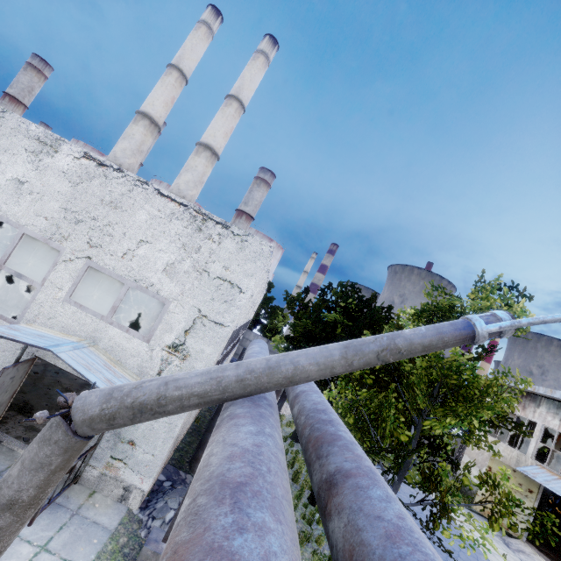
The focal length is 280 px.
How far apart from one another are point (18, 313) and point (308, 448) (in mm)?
17679

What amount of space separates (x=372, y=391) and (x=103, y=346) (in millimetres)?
7142

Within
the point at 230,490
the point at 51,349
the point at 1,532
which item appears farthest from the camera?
the point at 51,349

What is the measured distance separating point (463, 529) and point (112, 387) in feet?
27.8

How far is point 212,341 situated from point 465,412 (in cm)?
633

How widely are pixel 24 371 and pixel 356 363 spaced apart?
903cm

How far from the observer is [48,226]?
26.2ft

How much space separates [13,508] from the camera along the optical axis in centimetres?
221

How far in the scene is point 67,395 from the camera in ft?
8.55

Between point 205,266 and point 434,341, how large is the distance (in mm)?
6689

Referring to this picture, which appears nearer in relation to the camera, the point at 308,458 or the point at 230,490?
the point at 230,490

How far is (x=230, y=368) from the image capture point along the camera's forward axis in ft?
8.23

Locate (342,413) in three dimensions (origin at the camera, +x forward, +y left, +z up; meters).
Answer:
(7.21, -1.59, -3.42)

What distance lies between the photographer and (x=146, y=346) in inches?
308

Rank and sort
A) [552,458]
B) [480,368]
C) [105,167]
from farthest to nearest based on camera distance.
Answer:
[552,458] → [105,167] → [480,368]

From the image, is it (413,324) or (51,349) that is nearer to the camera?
(51,349)

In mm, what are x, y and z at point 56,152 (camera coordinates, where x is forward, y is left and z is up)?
(8242, 6581, 3748)

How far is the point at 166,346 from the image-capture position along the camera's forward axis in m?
7.84

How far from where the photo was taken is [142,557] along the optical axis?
19.4 feet

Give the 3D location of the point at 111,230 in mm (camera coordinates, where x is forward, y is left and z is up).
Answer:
(8102, 4874, 1456)

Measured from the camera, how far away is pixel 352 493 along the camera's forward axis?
1.92 metres

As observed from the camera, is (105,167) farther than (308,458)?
Yes

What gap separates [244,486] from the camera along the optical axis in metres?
1.26
